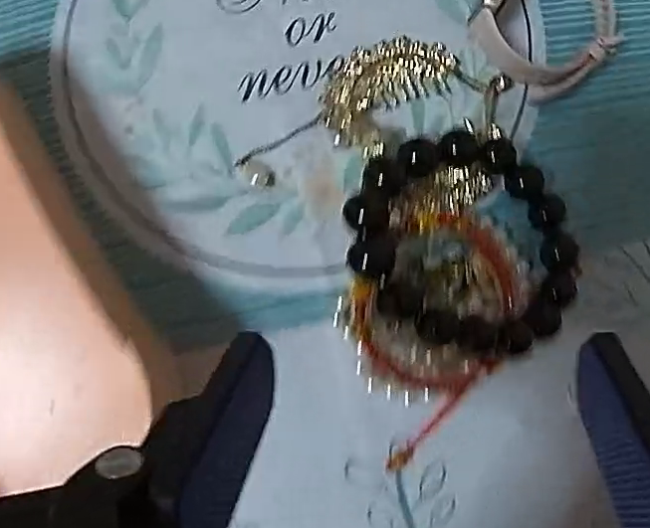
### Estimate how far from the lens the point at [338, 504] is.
It's 22.4 cm away.

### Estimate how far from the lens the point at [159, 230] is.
It's 22.6 cm away.

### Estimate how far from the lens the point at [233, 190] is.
It's 22.7 cm away.

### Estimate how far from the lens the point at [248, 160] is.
It's 22.8 cm away.

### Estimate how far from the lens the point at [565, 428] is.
It's 22.8 cm away.

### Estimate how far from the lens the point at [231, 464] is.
It's 9.6 cm away.

